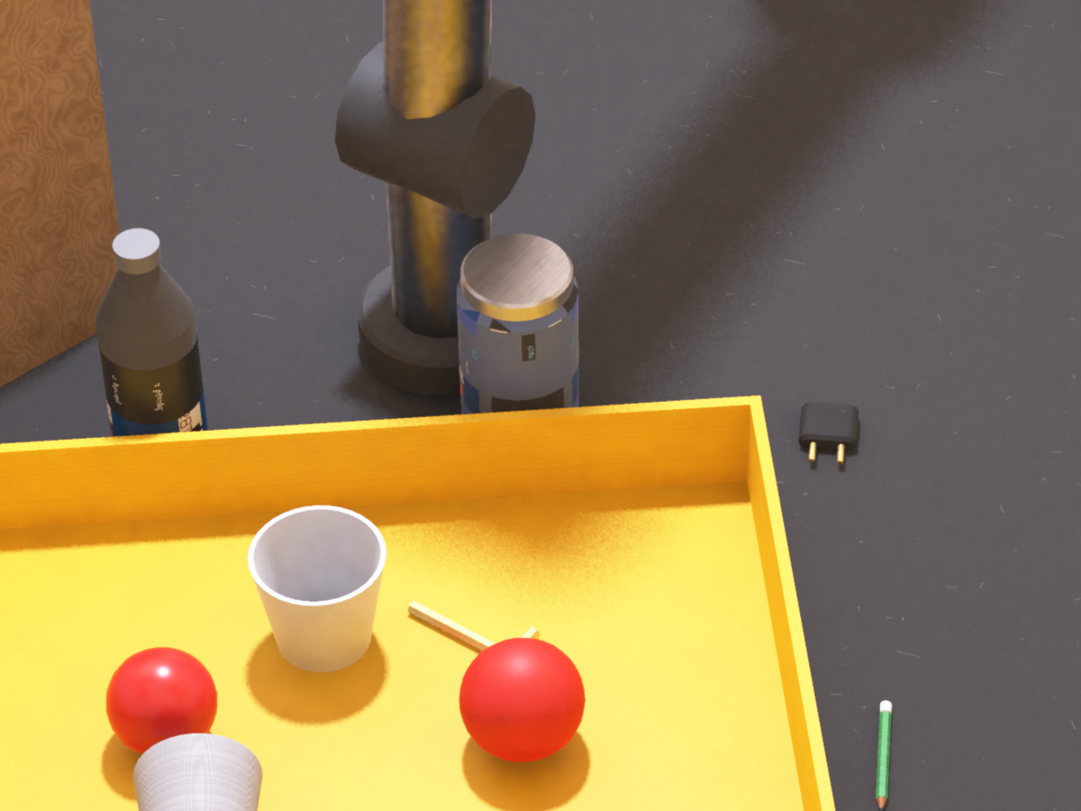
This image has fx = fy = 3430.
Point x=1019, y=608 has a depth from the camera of two hundred twenty-three centimetres.
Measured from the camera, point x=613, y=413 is two hundred twenty-six centimetres away.
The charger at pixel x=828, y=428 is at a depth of two hundred thirty-four centimetres.
